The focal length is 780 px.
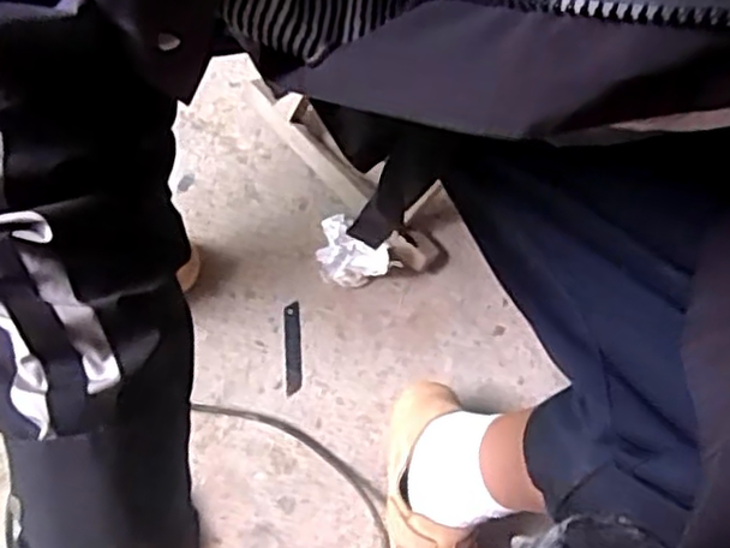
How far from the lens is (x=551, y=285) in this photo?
427mm

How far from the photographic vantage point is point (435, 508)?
0.666 metres

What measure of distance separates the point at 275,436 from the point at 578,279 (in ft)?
1.548

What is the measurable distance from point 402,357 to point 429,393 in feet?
0.260

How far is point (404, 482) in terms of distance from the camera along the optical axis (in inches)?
27.83

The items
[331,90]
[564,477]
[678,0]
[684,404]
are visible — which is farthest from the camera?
[564,477]

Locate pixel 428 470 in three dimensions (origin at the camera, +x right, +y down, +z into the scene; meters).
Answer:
(0.055, 0.173, 0.686)

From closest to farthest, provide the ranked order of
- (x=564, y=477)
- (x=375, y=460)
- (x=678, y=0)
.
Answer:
(x=678, y=0), (x=564, y=477), (x=375, y=460)

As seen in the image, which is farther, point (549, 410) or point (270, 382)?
point (270, 382)

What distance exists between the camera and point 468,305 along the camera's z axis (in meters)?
0.827

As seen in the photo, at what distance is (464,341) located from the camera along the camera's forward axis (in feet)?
2.694

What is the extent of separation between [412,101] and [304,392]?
603 mm

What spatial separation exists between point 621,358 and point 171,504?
229 millimetres

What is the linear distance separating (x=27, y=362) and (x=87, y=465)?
48mm

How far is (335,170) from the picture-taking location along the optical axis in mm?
851

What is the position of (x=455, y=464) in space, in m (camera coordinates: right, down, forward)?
(0.077, 0.163, 0.667)

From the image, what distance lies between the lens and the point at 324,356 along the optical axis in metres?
0.820

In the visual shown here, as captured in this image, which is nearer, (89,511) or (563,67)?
(563,67)

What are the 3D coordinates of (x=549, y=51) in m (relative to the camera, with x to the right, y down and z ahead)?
(0.047, -0.057, 0.198)

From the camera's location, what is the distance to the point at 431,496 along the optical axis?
2.206 feet

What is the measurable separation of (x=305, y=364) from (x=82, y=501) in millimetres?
517

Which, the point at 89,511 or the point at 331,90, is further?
the point at 89,511

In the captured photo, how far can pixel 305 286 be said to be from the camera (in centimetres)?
84.1
